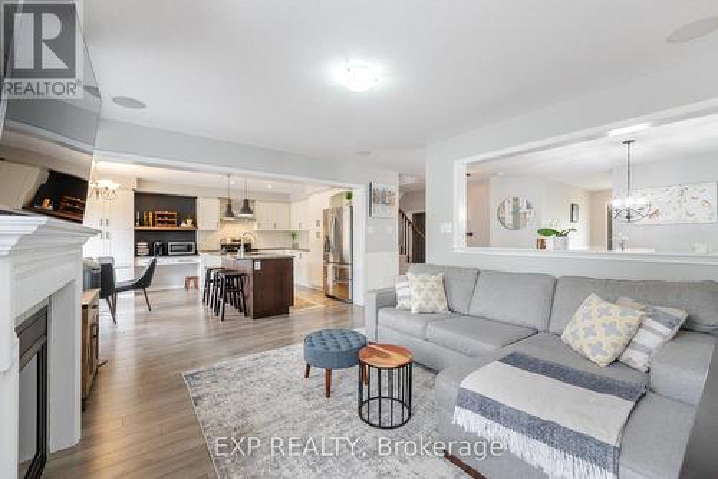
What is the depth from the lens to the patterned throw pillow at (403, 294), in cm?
336.3
